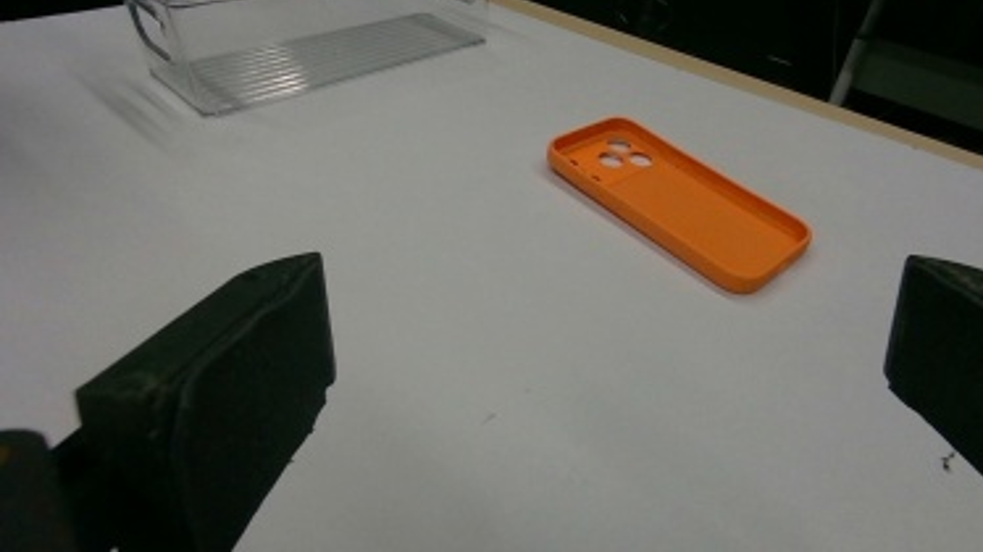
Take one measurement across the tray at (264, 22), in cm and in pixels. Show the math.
Real size ≈ 25.5 cm
Edges: (139, 39), (484, 8)
Size in pixels = √((484 − 139)² + (39 − 8)²) = 346 px
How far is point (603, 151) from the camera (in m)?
0.38
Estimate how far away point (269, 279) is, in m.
0.07
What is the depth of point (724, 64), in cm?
191.0
